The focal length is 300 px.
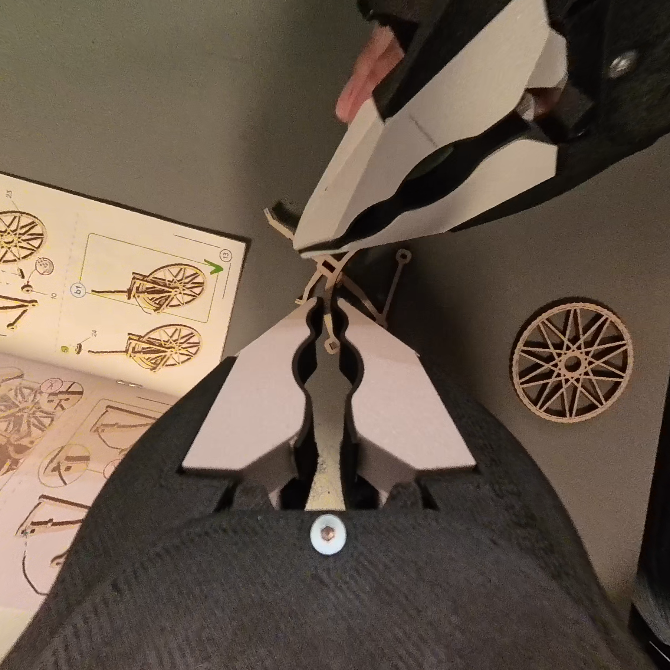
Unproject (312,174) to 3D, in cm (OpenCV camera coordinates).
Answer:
(-1.1, -8.1, 14.8)

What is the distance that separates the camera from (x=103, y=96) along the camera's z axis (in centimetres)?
13.9

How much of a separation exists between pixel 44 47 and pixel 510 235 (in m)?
0.241

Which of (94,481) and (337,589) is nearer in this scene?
(337,589)

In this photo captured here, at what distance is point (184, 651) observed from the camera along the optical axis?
0.129 ft

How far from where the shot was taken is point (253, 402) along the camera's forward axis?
79 millimetres

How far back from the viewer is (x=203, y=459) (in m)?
0.066

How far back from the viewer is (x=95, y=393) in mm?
151

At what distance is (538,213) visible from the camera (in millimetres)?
155

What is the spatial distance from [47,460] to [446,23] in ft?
0.676

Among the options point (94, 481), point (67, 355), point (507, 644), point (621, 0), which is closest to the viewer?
point (507, 644)

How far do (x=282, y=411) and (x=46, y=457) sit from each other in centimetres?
12.9

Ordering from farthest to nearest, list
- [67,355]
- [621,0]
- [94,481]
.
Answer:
[67,355] → [94,481] → [621,0]

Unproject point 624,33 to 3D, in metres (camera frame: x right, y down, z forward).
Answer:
(0.071, -0.073, 0.072)

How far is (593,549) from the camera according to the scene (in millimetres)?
184

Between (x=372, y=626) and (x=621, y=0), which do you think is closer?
(x=372, y=626)

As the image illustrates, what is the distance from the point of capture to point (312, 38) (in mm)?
139

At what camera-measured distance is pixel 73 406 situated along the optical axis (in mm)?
145

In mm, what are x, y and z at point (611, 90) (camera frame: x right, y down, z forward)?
(78, -69, 83)

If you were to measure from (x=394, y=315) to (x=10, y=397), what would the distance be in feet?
0.625

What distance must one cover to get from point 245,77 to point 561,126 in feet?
0.447

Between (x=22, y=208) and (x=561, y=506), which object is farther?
(x=22, y=208)

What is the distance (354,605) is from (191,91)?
0.196 m
